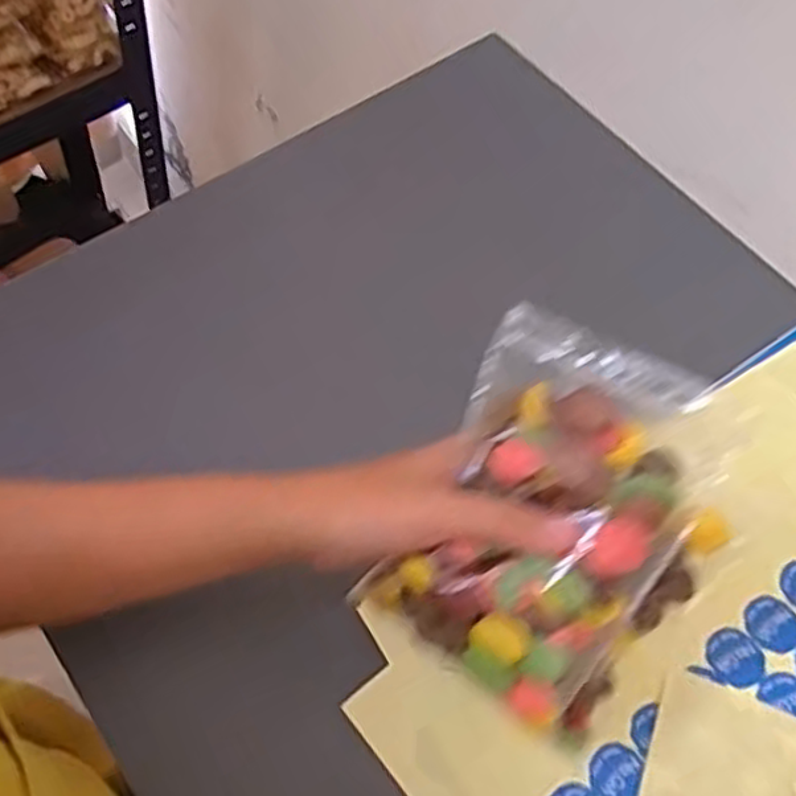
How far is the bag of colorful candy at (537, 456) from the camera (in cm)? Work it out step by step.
Edges: (656, 356), (472, 682)
Real span ≈ 15.1 cm
Span in the image = √((656 - 472)² + (682 - 356)²) = 374 px
Focal length ≈ 840 px
Depth = focal length · real span / span in the image = 840 · 15.1 / 374 = 33.9 cm
